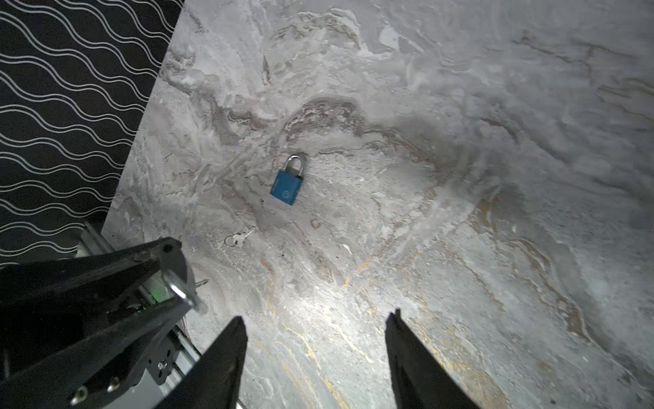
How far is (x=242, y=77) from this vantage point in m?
0.379

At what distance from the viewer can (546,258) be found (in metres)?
0.197

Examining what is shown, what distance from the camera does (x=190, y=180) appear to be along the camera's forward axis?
402mm

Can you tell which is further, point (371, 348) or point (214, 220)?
point (214, 220)

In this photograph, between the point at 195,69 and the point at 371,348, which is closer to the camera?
the point at 371,348

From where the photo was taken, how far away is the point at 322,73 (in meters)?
0.314

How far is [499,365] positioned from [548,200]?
0.467 ft

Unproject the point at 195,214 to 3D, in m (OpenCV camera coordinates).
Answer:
(-0.204, 0.025, 0.387)

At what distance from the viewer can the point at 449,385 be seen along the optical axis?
2.38 inches

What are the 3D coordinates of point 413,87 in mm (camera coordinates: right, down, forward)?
(111, -120, 262)

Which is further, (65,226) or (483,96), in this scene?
(65,226)

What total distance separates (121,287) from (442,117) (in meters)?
0.317

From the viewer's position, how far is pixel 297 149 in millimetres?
318

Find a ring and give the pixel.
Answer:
(240,239)

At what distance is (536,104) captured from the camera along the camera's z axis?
21.2 cm

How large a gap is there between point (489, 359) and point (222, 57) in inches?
20.82

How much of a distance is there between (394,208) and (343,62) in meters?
0.192

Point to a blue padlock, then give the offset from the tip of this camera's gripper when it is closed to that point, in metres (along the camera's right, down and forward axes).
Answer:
[287,187], offset (-0.037, -0.064, 0.206)

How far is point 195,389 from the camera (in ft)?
0.200
